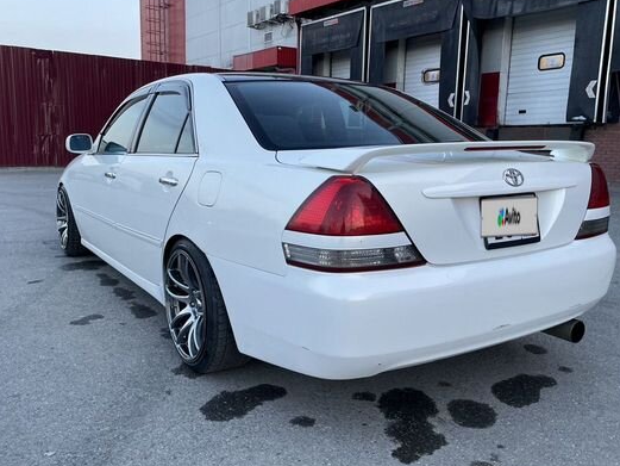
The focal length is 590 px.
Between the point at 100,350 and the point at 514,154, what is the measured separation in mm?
2239

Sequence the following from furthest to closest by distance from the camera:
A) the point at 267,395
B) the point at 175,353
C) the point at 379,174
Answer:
the point at 175,353, the point at 267,395, the point at 379,174

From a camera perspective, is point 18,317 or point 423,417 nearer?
point 423,417

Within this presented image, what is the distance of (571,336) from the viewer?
8.22 ft

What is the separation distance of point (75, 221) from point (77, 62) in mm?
13367

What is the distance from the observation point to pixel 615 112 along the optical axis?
10.8m

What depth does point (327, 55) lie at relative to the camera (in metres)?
18.4

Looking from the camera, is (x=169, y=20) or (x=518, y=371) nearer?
(x=518, y=371)

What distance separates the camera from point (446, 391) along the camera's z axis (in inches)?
101

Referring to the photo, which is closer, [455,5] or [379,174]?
[379,174]

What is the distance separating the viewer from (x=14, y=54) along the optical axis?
15.5 meters

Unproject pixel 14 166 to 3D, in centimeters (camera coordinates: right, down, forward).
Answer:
(-793, -178, 1602)

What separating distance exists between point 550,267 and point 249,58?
21450mm

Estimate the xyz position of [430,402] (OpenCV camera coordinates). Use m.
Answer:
(0.51, 0.72, 2.47)

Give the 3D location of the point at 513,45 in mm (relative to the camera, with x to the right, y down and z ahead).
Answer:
(4520, -4144, 13089)

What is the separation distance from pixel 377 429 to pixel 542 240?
988 millimetres

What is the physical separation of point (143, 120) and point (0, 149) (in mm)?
14169

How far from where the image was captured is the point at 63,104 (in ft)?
53.9

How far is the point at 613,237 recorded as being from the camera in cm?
610

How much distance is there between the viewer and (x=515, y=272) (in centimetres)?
219

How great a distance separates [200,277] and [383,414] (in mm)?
963

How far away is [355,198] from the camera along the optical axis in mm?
1953

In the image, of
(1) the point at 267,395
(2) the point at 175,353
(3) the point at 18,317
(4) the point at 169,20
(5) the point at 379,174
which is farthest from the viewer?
(4) the point at 169,20
